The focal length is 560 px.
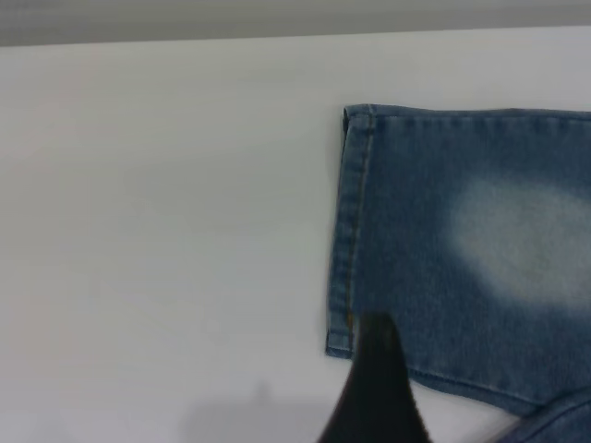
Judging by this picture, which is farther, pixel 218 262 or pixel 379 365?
pixel 218 262

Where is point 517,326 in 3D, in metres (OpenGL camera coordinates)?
(0.145, -0.066, -0.384)

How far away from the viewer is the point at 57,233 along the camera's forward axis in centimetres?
40.2

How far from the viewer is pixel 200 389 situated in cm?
36.9

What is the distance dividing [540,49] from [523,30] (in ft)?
0.08

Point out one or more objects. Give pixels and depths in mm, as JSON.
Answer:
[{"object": "pants", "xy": [462, 250], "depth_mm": 402}]

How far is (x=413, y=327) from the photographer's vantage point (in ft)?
1.24

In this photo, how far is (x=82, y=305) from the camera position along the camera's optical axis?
385 millimetres

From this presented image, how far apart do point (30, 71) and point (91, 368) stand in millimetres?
243

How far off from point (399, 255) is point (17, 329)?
262 mm

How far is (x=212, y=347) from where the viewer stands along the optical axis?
0.38 meters

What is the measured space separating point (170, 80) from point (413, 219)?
0.22 metres

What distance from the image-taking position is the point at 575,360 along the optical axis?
1.236ft

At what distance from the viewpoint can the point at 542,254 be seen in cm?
41.3

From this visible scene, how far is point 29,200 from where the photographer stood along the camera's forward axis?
0.41 meters

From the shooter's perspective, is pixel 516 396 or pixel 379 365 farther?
pixel 516 396

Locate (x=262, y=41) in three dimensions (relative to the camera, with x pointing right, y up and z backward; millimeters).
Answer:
(-33, 157, -476)
